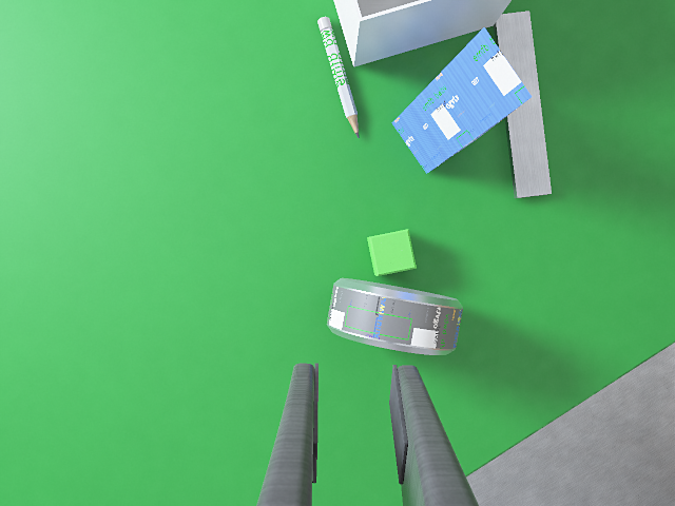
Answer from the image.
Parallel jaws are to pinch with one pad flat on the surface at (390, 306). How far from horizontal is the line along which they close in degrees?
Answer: 80 deg.
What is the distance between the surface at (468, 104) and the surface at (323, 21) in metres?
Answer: 0.14 metres.
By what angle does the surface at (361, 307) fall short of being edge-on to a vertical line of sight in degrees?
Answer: 55 deg.
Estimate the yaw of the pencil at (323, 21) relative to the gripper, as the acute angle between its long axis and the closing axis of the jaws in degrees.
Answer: 72 deg.
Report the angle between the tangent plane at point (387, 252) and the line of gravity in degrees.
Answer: 90 deg.
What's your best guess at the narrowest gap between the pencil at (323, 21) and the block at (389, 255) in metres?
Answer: 0.07 metres.
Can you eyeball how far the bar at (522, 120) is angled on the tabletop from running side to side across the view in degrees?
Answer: 83 deg.
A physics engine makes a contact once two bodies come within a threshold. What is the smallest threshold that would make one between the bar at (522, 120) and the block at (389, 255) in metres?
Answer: 0.08 metres.
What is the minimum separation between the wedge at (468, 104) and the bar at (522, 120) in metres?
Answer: 0.02 metres.
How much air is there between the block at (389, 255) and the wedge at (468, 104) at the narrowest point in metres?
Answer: 0.04 metres.
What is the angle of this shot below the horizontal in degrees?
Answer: 89 deg.
